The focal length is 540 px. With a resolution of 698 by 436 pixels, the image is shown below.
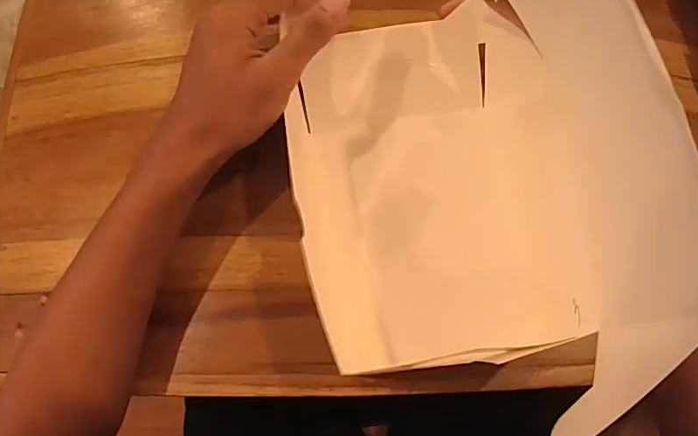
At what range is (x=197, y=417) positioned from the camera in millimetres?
533

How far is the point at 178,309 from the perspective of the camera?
0.334 m

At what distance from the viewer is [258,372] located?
0.325 meters

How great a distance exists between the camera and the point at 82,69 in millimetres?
389

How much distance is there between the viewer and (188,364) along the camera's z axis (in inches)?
12.81

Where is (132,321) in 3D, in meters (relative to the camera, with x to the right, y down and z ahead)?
(-0.125, 0.057, 0.290)

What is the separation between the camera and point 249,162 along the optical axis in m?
0.366

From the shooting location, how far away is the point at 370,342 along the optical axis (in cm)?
32.3

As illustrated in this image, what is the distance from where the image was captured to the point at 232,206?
0.351 metres

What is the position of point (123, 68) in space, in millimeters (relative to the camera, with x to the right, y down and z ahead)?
(-173, -122, 385)

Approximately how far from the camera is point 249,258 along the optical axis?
34.1 centimetres
